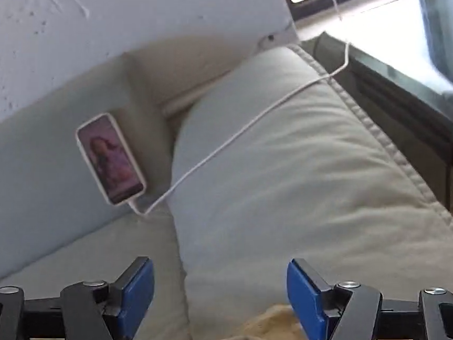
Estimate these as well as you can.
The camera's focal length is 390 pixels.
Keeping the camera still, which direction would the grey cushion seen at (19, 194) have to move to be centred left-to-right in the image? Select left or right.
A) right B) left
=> A
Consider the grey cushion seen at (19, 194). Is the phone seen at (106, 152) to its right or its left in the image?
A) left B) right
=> B
